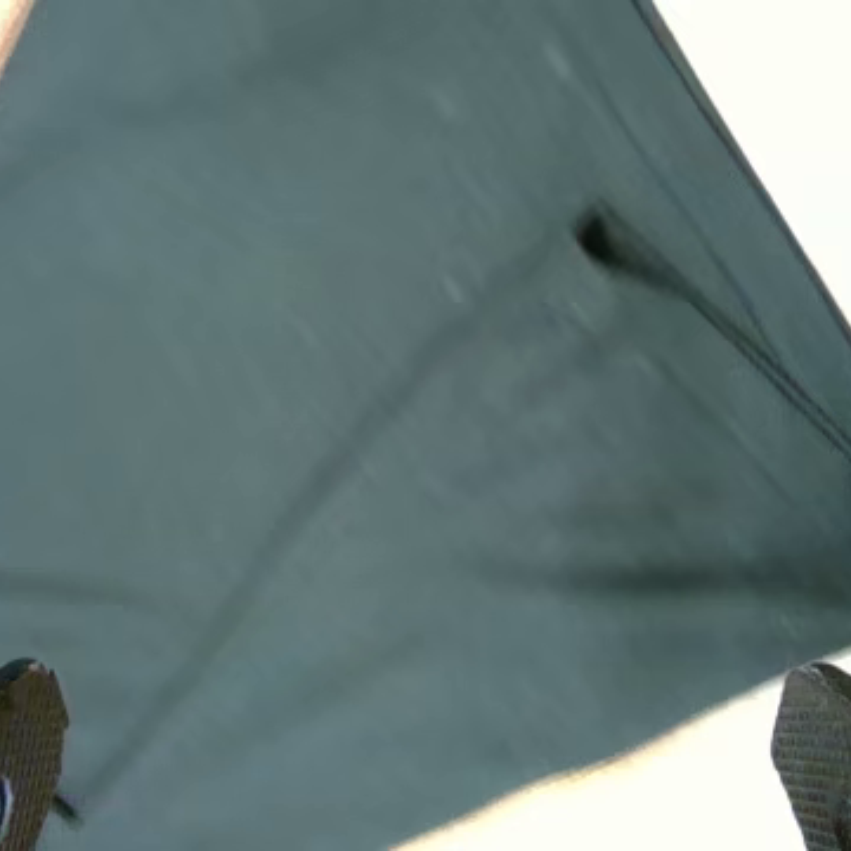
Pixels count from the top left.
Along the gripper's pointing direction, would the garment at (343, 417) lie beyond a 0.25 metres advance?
no
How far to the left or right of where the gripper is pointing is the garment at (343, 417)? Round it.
left 0.03 metres
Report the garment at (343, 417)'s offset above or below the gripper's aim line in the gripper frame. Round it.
down 0.04 metres
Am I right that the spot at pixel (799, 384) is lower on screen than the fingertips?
no
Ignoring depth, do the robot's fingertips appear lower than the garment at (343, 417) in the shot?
yes
